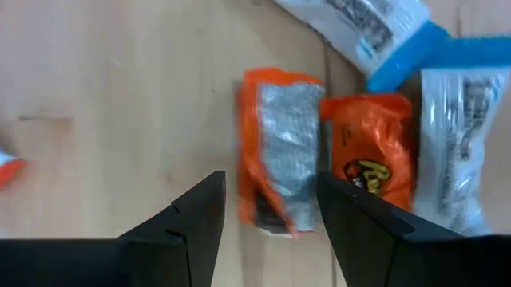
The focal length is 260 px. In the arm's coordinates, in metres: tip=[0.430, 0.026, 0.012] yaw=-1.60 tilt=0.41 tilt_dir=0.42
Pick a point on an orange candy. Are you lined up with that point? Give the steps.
Orange candy: pixel (275, 151)
Going straight down, the gripper lands at: (279, 186)
Offset right in the image ≈ -0.001 m
Offset up in the image ≈ 0.015 m
Image right, in the arm's axes = (cos(yaw), sin(yaw)) = (cos(-1.60), sin(-1.60)) = (-0.029, -1.000)
Image up, in the arm's axes = (-sin(yaw), cos(yaw)) = (1.000, -0.029)
Move = offset right × image right + offset up × image up = -0.001 × (-0.029, -1.000) + 0.015 × (1.000, -0.029) = (0.015, 0.001) m
Goal = tip + move = (0.430, 0.026) + (0.015, 0.001) = (0.445, 0.027) m
Distance to move = √(0.015² + 0.001²) = 0.015 m
Lined up (within 0.02 m)? 0.015 < 0.02, so yes
